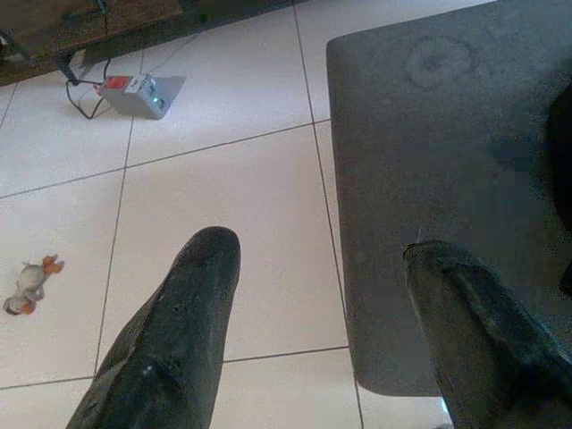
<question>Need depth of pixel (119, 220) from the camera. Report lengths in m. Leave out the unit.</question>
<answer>1.011</answer>
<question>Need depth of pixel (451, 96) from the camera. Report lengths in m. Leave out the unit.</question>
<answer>0.454</answer>
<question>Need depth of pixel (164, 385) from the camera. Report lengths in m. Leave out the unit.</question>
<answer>0.056</answer>
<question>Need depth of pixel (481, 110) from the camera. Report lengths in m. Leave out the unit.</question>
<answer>0.432</answer>
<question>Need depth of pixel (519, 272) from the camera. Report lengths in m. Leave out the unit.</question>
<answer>0.350</answer>
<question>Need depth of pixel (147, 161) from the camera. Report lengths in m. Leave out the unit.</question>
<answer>1.086</answer>
